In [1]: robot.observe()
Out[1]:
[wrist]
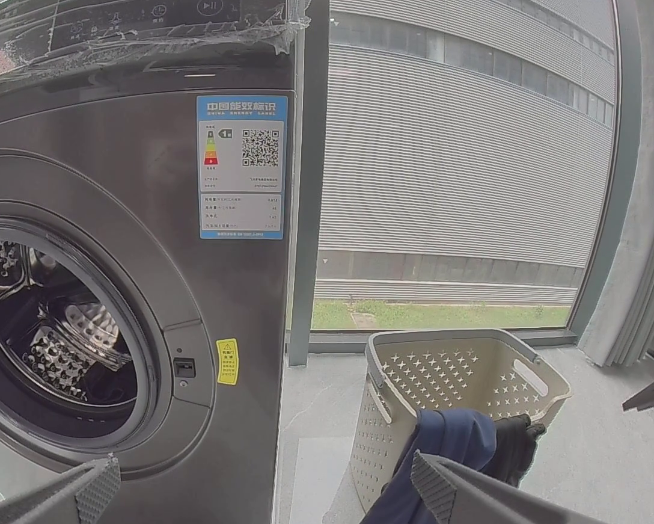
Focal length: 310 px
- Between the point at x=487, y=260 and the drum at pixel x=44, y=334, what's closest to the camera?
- The drum at pixel x=44, y=334 is closer to the camera.
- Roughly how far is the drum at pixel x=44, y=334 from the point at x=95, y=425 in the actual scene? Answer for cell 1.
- I'd say 32.9 cm.
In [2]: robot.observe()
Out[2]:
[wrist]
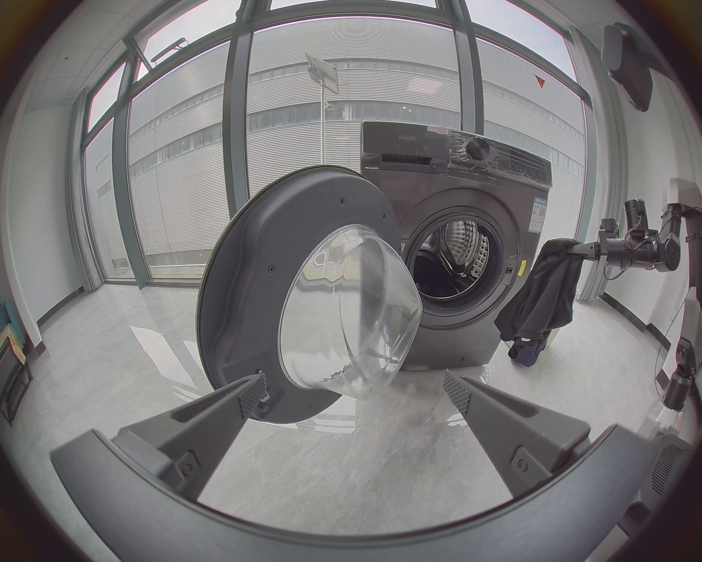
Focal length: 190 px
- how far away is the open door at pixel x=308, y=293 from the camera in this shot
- 23.3 cm from the camera.
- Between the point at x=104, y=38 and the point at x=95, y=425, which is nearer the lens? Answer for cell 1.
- The point at x=104, y=38 is closest.
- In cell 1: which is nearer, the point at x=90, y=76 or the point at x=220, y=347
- Pretty sure it's the point at x=90, y=76.
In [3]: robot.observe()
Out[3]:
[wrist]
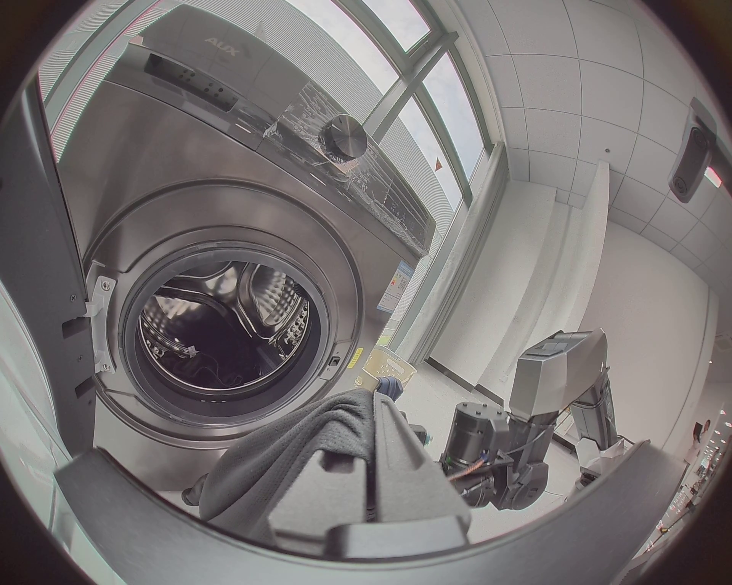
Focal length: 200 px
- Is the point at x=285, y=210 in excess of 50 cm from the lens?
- No.
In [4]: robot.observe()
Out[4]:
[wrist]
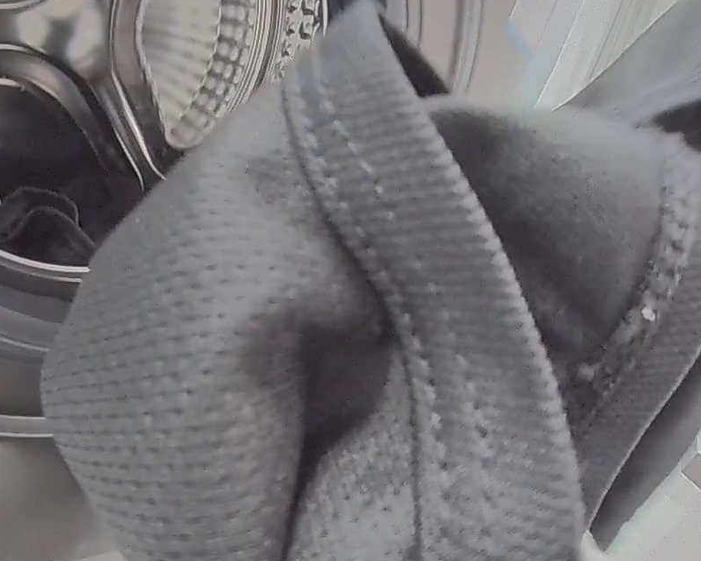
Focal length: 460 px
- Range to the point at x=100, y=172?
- I'd say 45.3 cm.
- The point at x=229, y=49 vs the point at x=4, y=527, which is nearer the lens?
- Closer: the point at x=4, y=527
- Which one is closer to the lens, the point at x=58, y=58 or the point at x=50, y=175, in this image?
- The point at x=58, y=58 is closer.
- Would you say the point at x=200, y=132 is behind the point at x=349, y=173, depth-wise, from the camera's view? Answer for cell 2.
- Yes.
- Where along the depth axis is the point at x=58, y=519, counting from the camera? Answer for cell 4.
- 31.2 cm.
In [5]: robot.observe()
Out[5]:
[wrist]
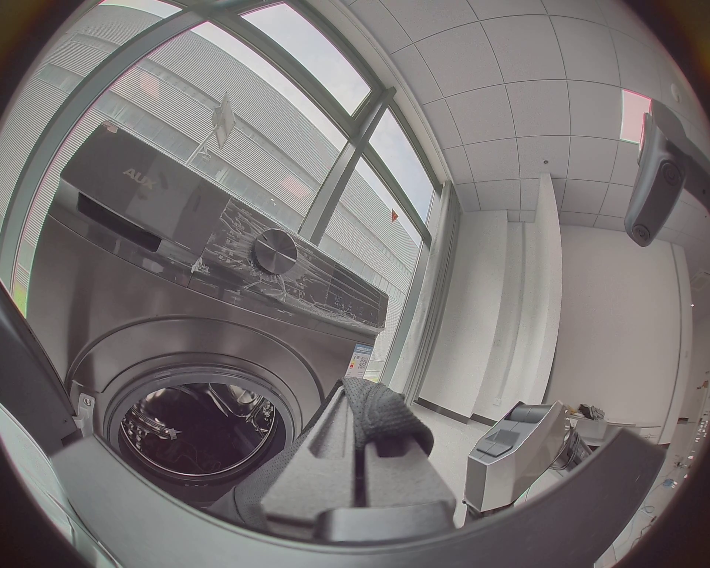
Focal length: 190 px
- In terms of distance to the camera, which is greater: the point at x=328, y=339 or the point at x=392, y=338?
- The point at x=392, y=338 is further away.
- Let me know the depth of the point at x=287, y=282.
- Looks like 25.5 cm.
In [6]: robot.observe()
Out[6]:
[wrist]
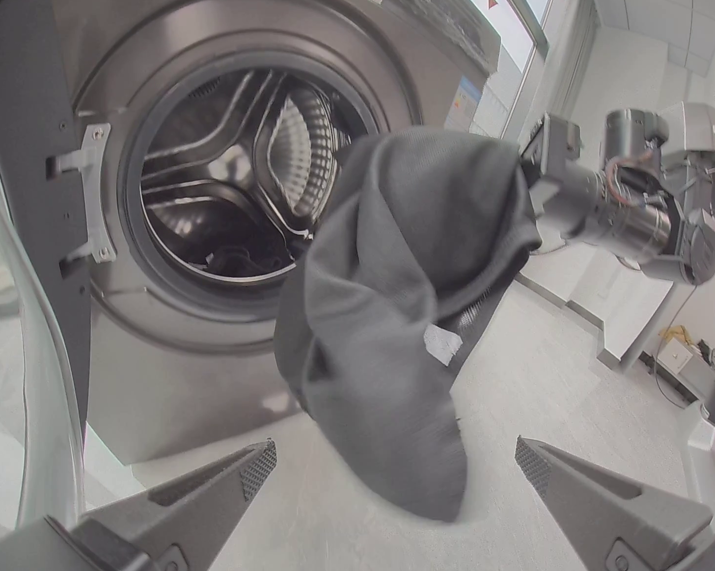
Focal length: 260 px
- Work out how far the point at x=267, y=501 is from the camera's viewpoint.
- Its depth is about 34.8 cm.
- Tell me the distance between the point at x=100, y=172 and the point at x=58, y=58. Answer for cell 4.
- Just about 13.8 cm.
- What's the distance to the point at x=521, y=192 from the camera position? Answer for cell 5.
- Somewhere near 186.0 cm.
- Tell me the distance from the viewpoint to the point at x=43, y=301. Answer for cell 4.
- About 24.3 cm.
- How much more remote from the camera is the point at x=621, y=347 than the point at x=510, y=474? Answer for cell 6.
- Around 63.8 cm deeper.
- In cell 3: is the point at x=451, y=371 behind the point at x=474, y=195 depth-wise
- Yes.
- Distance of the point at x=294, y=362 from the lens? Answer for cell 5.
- The camera is 28.8 cm from the point at x=294, y=362.
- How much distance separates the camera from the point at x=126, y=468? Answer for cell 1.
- 31.4 cm or so.
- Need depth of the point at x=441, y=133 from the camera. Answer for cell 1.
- Depth: 102.6 cm.
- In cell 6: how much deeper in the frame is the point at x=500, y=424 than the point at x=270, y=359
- That's about 22.0 cm.
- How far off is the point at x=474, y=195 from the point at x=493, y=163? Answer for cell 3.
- approx 50.8 cm
